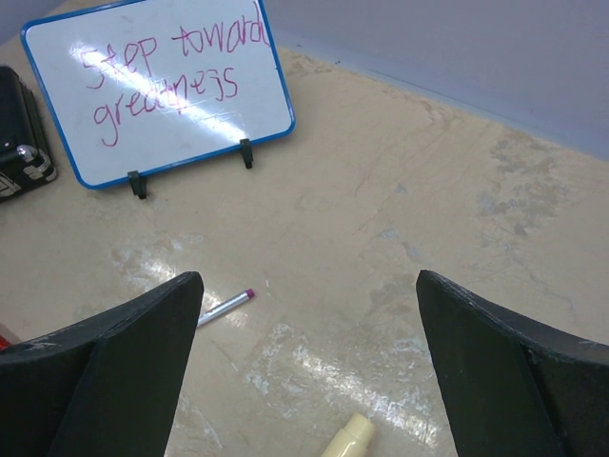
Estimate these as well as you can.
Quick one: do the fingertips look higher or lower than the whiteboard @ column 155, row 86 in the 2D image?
Lower.
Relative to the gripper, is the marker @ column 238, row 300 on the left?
Yes.
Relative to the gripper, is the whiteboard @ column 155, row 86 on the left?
Yes.
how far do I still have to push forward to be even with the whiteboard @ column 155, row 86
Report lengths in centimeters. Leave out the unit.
37.5
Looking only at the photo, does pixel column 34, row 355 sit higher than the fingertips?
No.
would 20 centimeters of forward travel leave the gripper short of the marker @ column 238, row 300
No.
